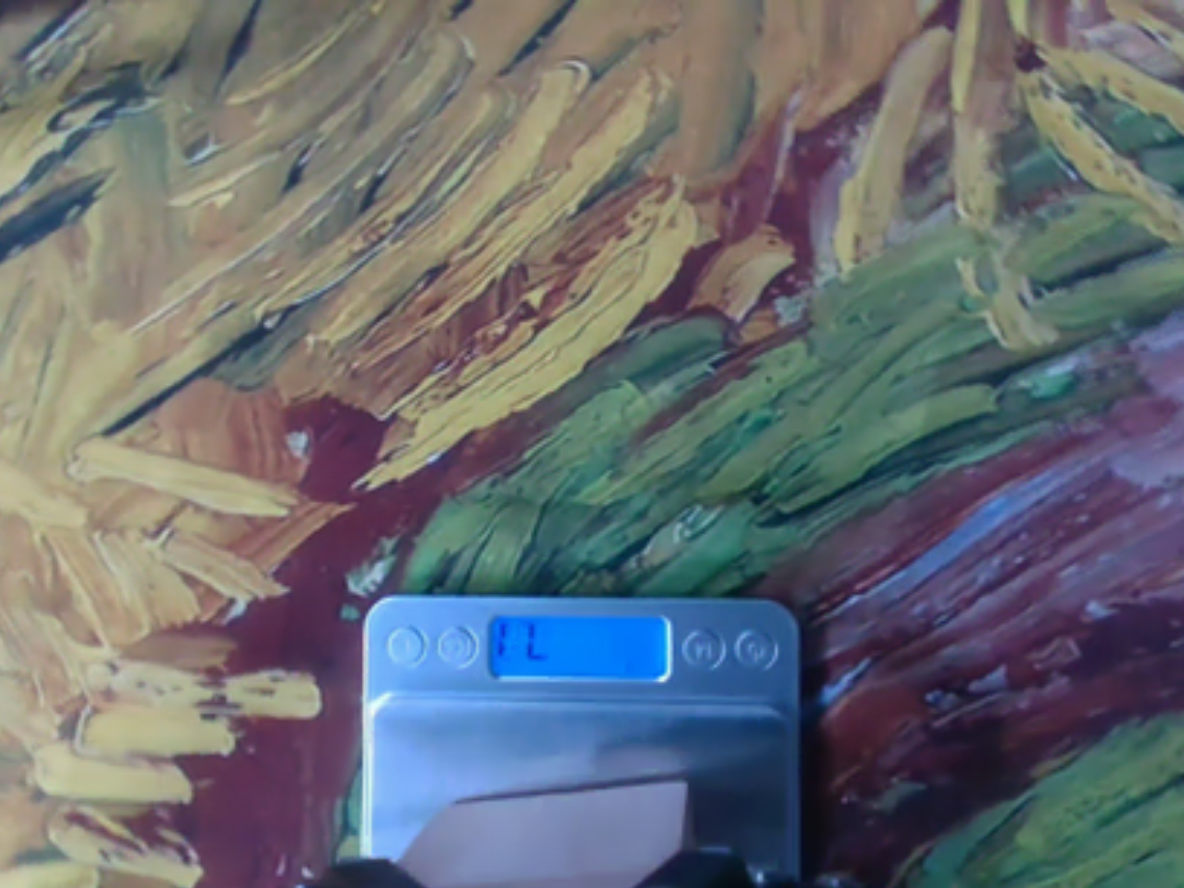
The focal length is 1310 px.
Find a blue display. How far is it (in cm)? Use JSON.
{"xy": [544, 648], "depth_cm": 30.4}
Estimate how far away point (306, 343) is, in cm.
31.8
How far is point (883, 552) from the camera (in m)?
0.305
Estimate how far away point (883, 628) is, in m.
0.306
